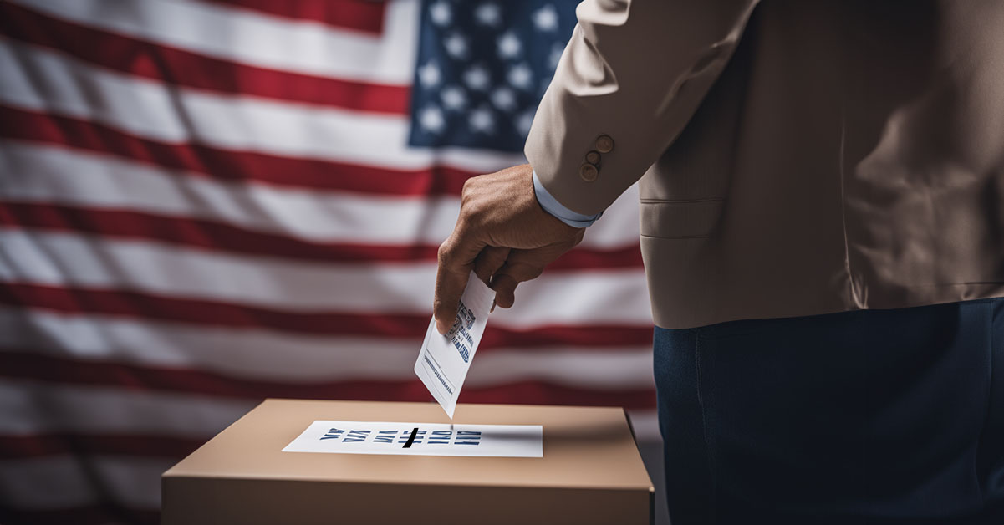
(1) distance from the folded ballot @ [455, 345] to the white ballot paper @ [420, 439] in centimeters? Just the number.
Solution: 8
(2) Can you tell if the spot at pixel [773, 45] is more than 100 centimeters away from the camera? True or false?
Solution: false
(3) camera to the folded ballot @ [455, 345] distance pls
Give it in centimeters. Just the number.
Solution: 80
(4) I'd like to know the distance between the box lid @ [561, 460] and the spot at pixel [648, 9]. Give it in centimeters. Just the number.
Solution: 34
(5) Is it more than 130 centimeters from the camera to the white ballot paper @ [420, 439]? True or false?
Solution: false
